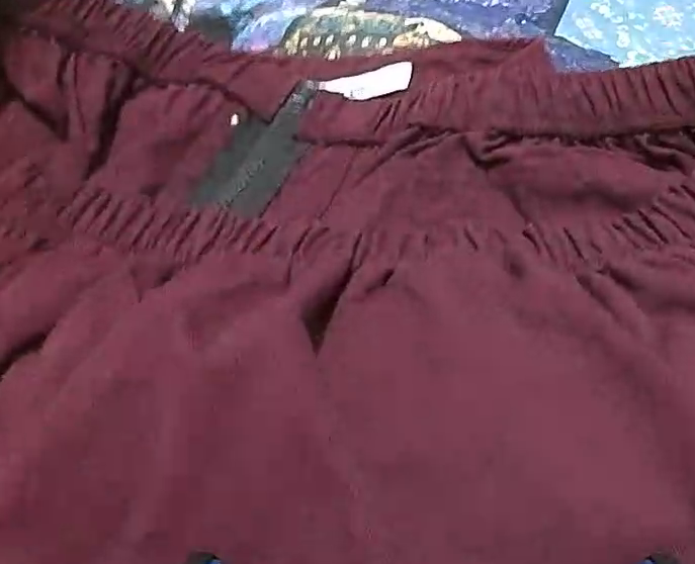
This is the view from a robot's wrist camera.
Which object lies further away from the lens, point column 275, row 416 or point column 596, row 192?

Point column 596, row 192

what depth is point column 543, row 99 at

Approx. 23.1 centimeters

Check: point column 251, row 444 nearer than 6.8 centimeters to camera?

No

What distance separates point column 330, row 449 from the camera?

Approx. 13.1 centimeters

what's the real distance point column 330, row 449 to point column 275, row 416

Approx. 1.6 centimeters

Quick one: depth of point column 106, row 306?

Approx. 18.4 centimeters

